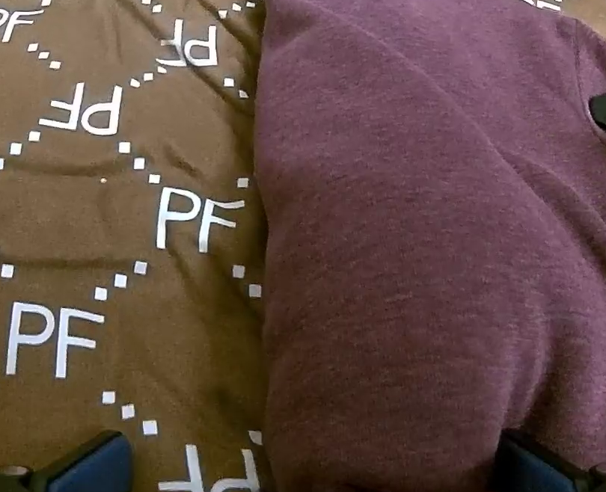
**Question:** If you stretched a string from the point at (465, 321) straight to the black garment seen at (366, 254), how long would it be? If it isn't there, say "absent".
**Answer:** absent

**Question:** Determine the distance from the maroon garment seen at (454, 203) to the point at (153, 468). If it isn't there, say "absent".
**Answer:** 11.5 centimetres

